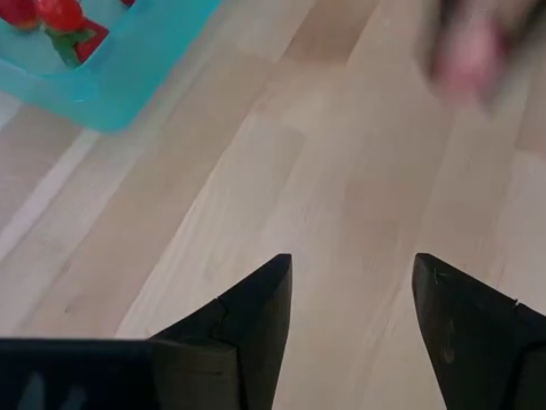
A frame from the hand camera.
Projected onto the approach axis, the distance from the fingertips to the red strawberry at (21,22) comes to 7.8 in.
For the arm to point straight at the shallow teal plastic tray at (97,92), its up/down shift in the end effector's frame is 1.8 in up.
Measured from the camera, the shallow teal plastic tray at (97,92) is 8.1 in away.
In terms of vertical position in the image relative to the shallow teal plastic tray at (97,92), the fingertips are further down.
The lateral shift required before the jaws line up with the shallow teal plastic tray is 5.2 in left.
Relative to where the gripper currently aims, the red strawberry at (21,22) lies 8.7 in left and 3.6 in up.
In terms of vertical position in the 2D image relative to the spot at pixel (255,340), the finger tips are further up.
